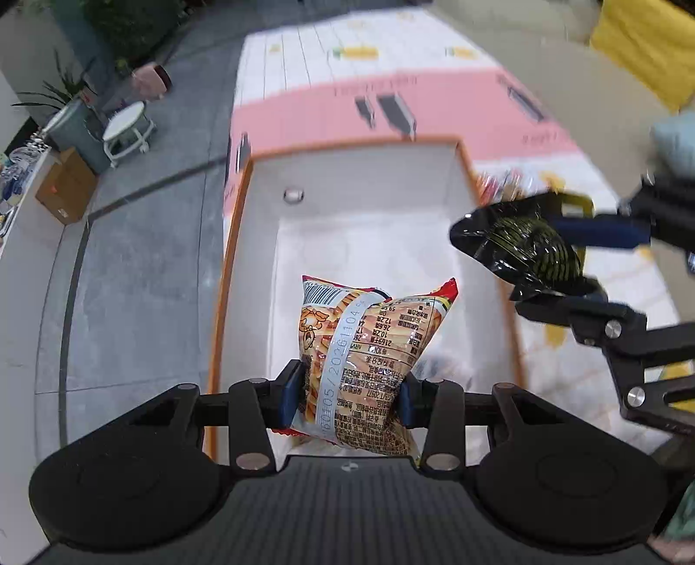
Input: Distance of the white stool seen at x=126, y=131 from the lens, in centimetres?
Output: ~100.3 centimetres
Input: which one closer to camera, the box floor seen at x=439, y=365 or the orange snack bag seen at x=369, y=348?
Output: The orange snack bag
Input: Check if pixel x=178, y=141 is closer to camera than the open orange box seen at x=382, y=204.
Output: No
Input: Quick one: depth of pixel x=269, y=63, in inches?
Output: ~22.6 inches
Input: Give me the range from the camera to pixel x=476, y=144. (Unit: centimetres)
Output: ~40.1 centimetres
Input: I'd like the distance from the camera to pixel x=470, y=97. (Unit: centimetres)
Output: ~45.3 centimetres
